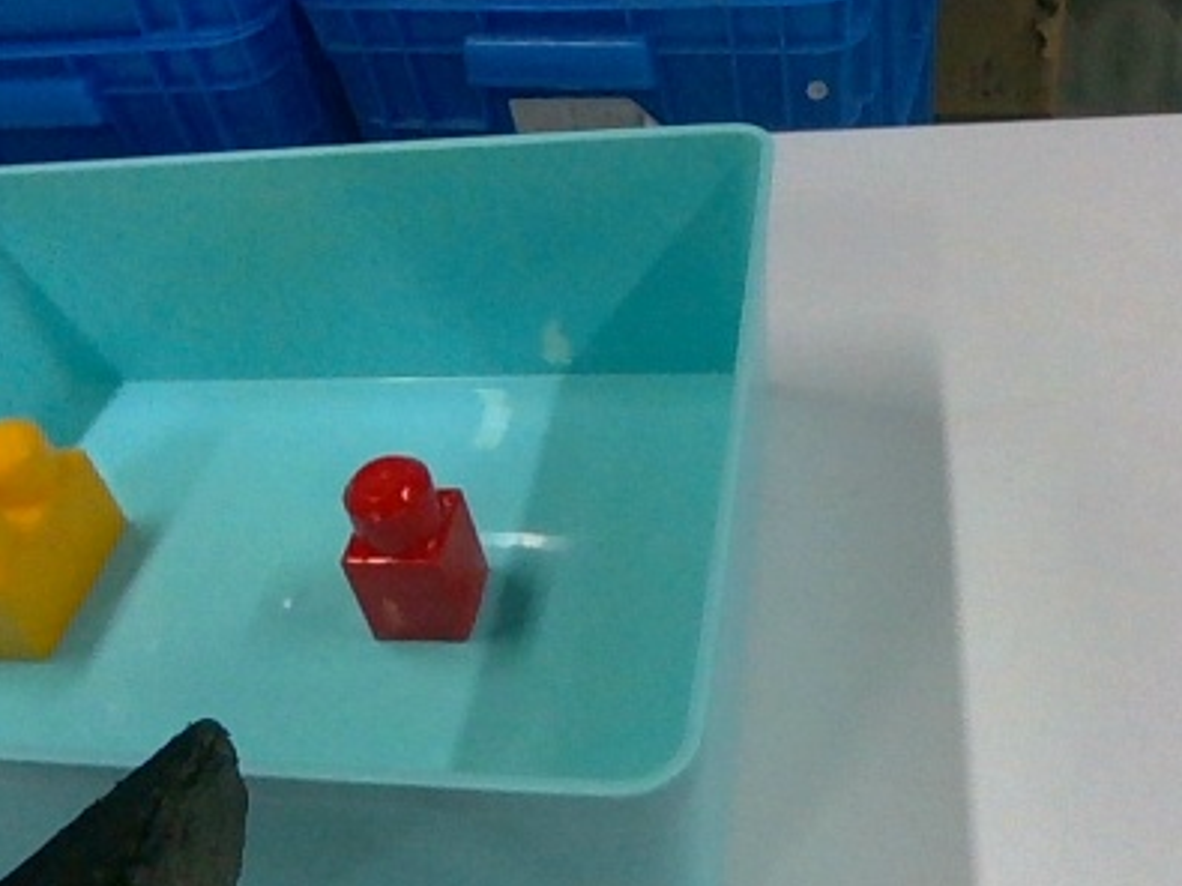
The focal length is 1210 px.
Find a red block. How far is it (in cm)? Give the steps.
Location: (417, 564)
Edge pixels: (348, 547), (480, 547)
Span in pixels = 480 − 348 = 132 px
Real span ≈ 3.9 cm
Depth = focal length × real span / span in pixels = 1210 × 3.9 / 132 = 35.8 cm
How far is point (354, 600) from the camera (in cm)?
38.4
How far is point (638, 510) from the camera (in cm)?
39.5
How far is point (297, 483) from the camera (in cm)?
42.6
